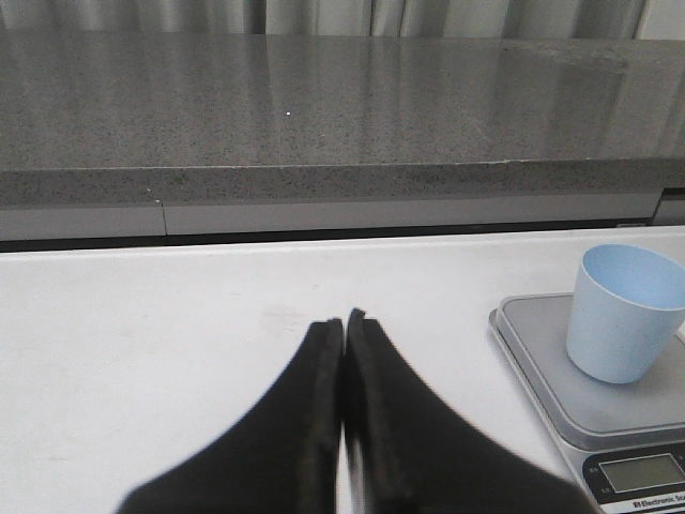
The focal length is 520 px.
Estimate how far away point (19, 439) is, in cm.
37.1
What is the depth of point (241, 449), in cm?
6.9
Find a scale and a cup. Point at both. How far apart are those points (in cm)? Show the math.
Scale: pixel (617, 433), depth ≈ 35.6 cm
Cup: pixel (610, 329), depth ≈ 35.8 cm
Difference in the image plane ≈ 6.9 cm
Depth difference = 35.8 - 35.6 = 0.2 cm
Straight-line distance = √(difference in the image plane² + depth difference²) = √(6.9² + 0.2²) = 6.9 cm
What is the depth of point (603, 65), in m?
0.942
